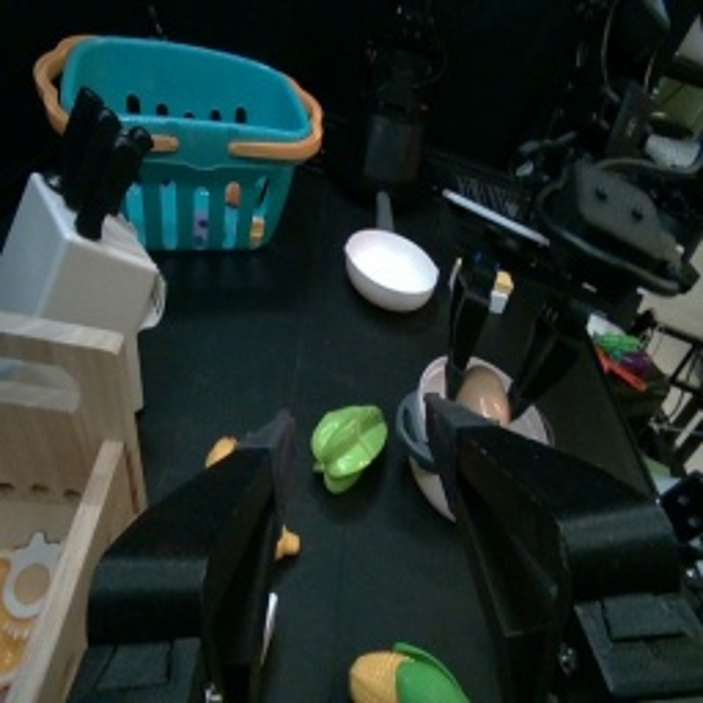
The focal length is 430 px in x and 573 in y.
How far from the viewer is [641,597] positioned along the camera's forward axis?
0.236 ft

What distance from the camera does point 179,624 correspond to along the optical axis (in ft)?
0.225

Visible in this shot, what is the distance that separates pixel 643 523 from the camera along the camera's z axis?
0.074 metres

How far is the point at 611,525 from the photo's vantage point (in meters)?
0.073

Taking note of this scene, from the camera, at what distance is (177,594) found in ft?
0.226

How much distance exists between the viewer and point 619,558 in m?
0.072

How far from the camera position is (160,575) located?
7.0 cm

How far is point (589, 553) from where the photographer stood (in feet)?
0.235

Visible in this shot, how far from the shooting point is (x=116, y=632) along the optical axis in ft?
0.224
